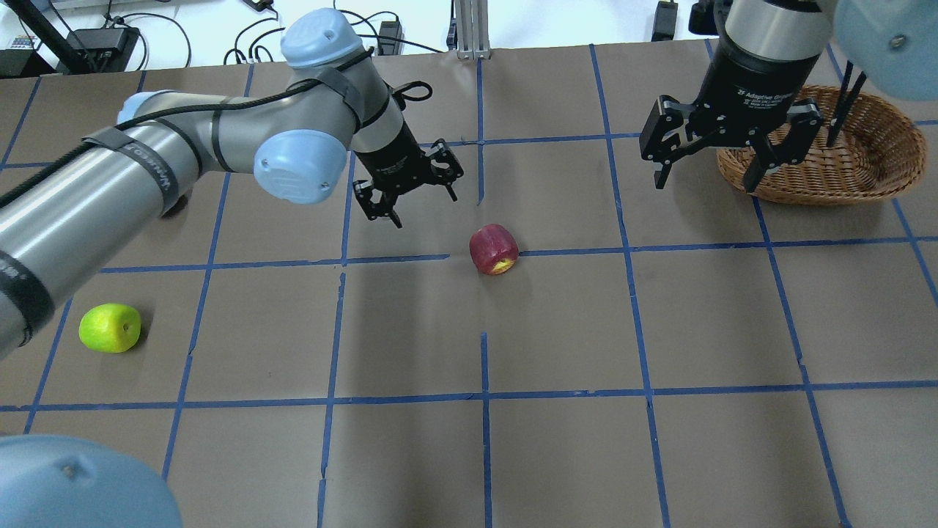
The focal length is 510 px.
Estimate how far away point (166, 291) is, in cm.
89.3
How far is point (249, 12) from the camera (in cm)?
129.1
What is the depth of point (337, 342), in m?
0.834
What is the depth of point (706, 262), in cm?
85.9
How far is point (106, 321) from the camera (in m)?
0.792
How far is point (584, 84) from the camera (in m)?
1.029
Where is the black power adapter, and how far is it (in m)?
(665, 20), 1.155 m
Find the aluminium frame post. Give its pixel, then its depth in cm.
(473, 16), 97.1 cm
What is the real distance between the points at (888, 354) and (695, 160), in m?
0.429
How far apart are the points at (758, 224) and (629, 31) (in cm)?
57.6
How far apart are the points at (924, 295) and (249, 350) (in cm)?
108.5
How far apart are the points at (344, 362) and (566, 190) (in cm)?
48.9
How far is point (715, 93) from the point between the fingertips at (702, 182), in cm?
13.6
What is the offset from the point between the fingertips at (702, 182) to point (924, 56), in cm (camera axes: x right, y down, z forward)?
-3.3, -1.1, -30.5
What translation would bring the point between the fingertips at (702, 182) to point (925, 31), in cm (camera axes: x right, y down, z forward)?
-4.0, -1.9, -31.4
